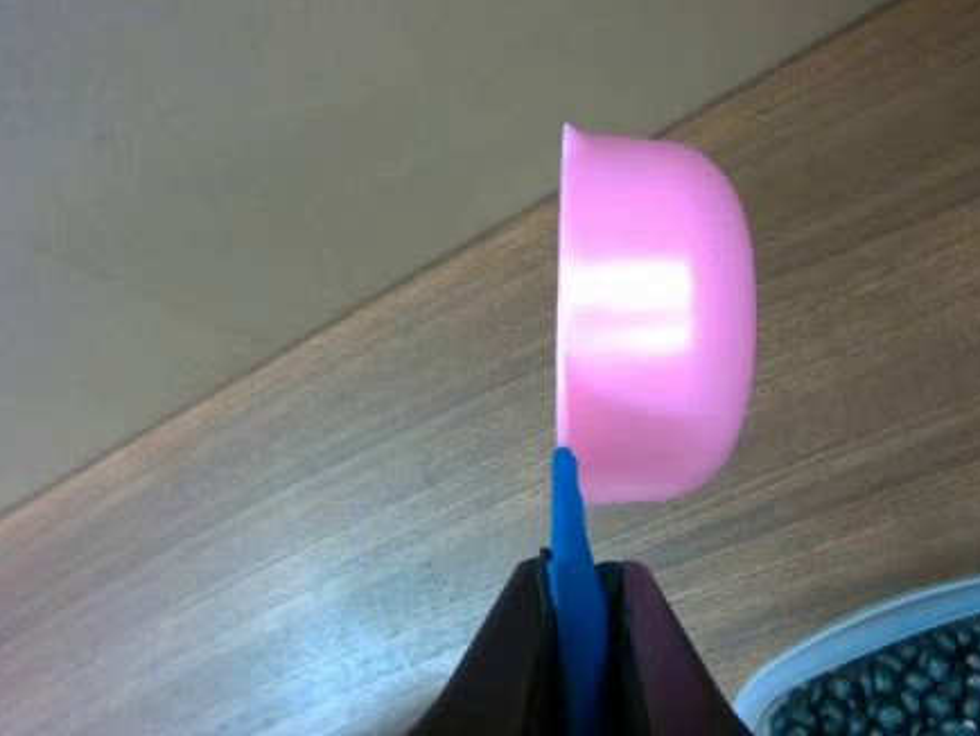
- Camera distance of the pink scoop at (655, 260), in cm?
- Somewhere near 10.7 centimetres.
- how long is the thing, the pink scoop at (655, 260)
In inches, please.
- It's about 2.3 inches long.
